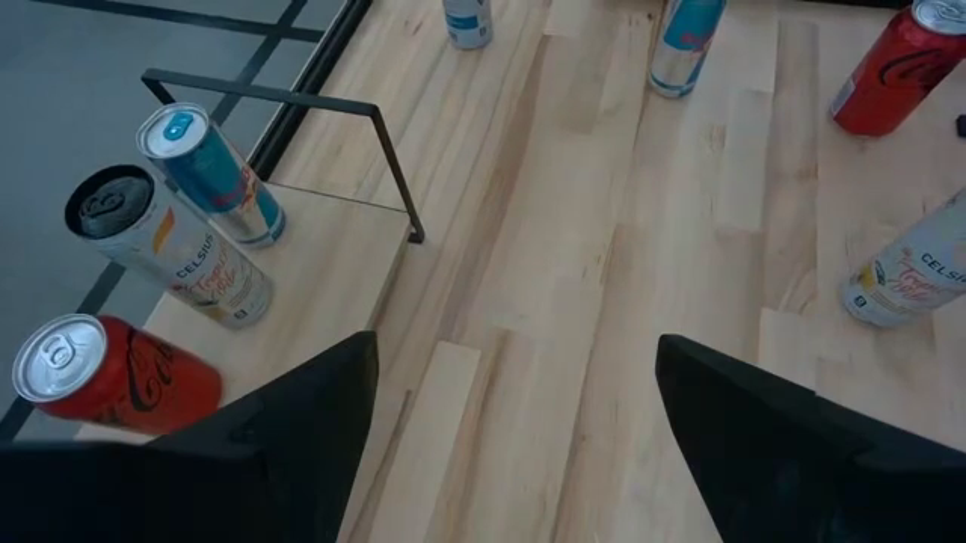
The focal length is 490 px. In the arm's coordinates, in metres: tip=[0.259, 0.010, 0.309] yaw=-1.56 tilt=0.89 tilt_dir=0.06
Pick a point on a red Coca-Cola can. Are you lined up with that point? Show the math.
Red Coca-Cola can: pixel (98, 374)
Where the gripper would land if lowered vertically: (528, 506)
Error right in the picture: about -0.250 m
Error up in the picture: about 0.056 m
Picture right, in the arm's axes = (cos(yaw), sin(yaw)) = (cos(-1.56), sin(-1.56)) = (0.011, -1.000)
Picture up, in the arm's axes = (-sin(yaw), cos(yaw)) = (1.000, 0.011)
Move = error right * picture right + error up * picture up = -0.250 * (0.011, -1.000) + 0.056 * (1.000, 0.011) = (0.053, 0.251) m
New position = tip + move = (0.259, 0.010) + (0.053, 0.251) = (0.312, 0.261) m
Distance to move = sqrt(0.053^2 + 0.251^2) = 0.257 m
Lined up (within 0.02 m)? 0.257 >= 0.02, so no
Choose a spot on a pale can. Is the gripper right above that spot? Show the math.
Pale can: pixel (126, 213)
Where the gripper would land if lowered vertically: (528, 506)
Error right in the picture: about -0.237 m
Error up in the picture: about 0.143 m
Picture right, in the arm's axes = (cos(yaw), sin(yaw)) = (cos(-1.56), sin(-1.56)) = (0.011, -1.000)
Picture up, in the arm's axes = (-sin(yaw), cos(yaw)) = (1.000, 0.011)
Move = error right * picture right + error up * picture up = -0.237 * (0.011, -1.000) + 0.143 * (1.000, 0.011) = (0.140, 0.239) m
New position = tip + move = (0.259, 0.010) + (0.140, 0.239) = (0.399, 0.249) m
Distance to move = sqrt(0.140^2 + 0.239^2) = 0.277 m
Lined up (within 0.02 m)? 0.277 >= 0.02, so no
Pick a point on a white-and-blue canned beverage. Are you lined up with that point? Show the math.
White-and-blue canned beverage: pixel (183, 142)
Where the gripper would land if lowered vertically: (528, 506)
Error right in the picture: about -0.236 m
Error up in the picture: about 0.219 m
Picture right, in the arm's axes = (cos(yaw), sin(yaw)) = (cos(-1.56), sin(-1.56)) = (0.011, -1.000)
Picture up, in the arm's axes = (-sin(yaw), cos(yaw)) = (1.000, 0.011)
Move = error right * picture right + error up * picture up = -0.236 * (0.011, -1.000) + 0.219 * (1.000, 0.011) = (0.216, 0.238) m
New position = tip + move = (0.259, 0.010) + (0.216, 0.238) = (0.475, 0.248) m
Distance to move = sqrt(0.216^2 + 0.238^2) = 0.321 m
Lined up (within 0.02 m)? 0.321 >= 0.02, so no
